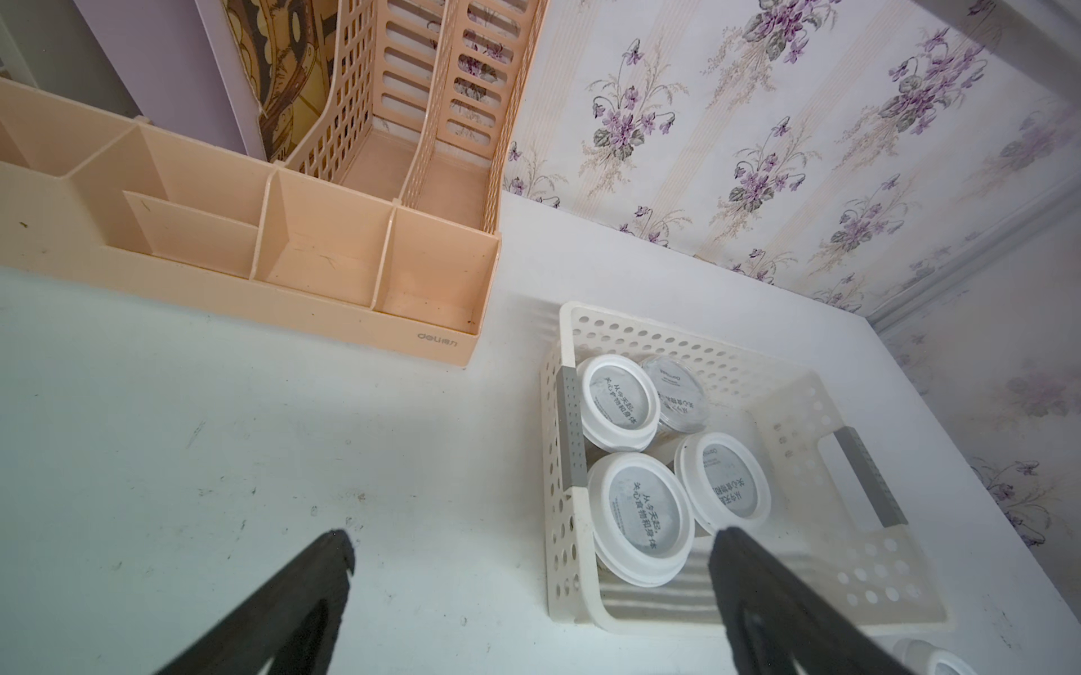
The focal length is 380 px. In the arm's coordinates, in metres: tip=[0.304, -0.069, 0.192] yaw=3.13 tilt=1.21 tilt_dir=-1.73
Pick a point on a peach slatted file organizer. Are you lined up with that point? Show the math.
Peach slatted file organizer: at (133, 209)
Going straight down, the gripper lands at: (423, 624)
Offset right in the picture ~ -0.230 m
Offset up in the picture ~ 0.193 m
Picture right, in the arm's axes = (cos(yaw), sin(yaw)) = (cos(3.13), sin(3.13)) = (-1.000, 0.012)
Picture up, in the arm's axes = (-sin(yaw), cos(yaw)) = (-0.012, -1.000)
Move = offset right * picture right + offset up * picture up = -0.230 * (-1.000, 0.012) + 0.193 * (-0.012, -1.000) = (0.228, -0.196) m
New position = tip + move = (0.304, -0.069) + (0.228, -0.196) = (0.532, -0.265) m
Distance to move = sqrt(0.228**2 + (-0.196)**2) = 0.301 m
Lined up (within 0.02 m)? 0.301 >= 0.02, so no
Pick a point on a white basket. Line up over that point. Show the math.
White basket: at (865, 570)
Going straight down, the gripper lands at: (423, 624)
Offset right in the picture ~ 0.345 m
Offset up in the picture ~ 0.040 m
Picture right, in the arm's axes = (cos(yaw), sin(yaw)) = (cos(3.13), sin(3.13)) = (-1.000, 0.012)
Picture up, in the arm's axes = (-sin(yaw), cos(yaw)) = (-0.012, -1.000)
Move = offset right * picture right + offset up * picture up = 0.345 * (-1.000, 0.012) + 0.040 * (-0.012, -1.000) = (-0.345, -0.036) m
New position = tip + move = (0.304, -0.069) + (-0.345, -0.036) = (-0.041, -0.105) m
Distance to move = sqrt((-0.345)**2 + (-0.036)**2) = 0.347 m
Already lined up (within 0.02 m)? 0.347 >= 0.02, so no
